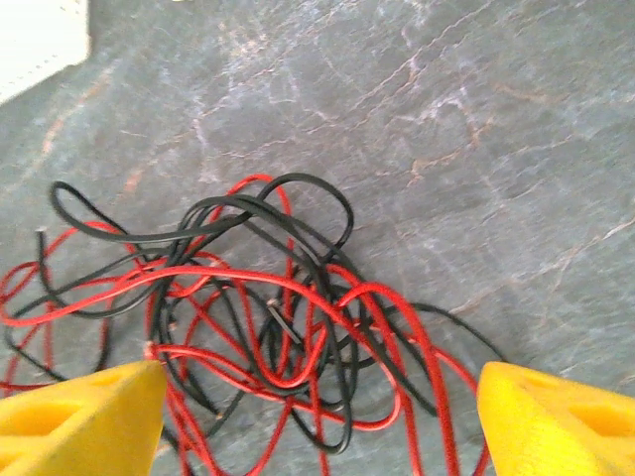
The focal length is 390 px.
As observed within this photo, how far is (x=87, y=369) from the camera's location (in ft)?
0.814

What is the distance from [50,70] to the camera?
315 millimetres

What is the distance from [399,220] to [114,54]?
269mm

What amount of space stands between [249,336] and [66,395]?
0.445ft

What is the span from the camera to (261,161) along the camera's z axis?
226 millimetres

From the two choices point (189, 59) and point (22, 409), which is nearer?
point (22, 409)

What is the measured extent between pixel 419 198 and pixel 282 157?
0.269 feet

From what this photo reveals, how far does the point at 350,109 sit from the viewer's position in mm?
209

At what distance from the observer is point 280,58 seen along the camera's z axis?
0.774 ft

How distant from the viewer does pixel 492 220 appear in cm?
17.0

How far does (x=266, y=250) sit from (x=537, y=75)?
6.16 inches

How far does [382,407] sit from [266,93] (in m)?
0.184

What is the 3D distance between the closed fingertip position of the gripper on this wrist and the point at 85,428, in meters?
0.049

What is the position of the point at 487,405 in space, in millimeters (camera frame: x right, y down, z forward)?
(38, 39, 89)

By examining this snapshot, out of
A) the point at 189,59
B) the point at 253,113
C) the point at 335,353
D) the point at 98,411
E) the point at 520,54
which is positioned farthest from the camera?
the point at 189,59

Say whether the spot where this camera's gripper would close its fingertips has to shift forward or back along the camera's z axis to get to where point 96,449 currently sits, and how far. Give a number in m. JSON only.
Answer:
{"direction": "back", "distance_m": 0.027}

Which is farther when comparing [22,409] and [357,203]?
[357,203]

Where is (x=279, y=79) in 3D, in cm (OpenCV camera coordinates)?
(-2.5, -9.3, 23.3)

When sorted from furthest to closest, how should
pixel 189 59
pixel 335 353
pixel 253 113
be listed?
pixel 189 59
pixel 253 113
pixel 335 353

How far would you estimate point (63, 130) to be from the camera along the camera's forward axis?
1.019ft

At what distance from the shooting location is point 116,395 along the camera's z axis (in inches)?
2.88

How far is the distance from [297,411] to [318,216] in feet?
0.318

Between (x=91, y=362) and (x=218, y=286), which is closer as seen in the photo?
(x=218, y=286)

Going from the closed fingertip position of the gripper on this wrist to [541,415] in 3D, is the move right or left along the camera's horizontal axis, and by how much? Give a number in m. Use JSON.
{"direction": "right", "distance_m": 0.039}

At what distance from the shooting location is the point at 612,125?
0.159m

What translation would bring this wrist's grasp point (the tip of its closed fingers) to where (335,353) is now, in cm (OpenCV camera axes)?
(0.5, 1.1, 5.7)

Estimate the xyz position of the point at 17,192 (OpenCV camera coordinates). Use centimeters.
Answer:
(-25.2, -3.5, 31.9)
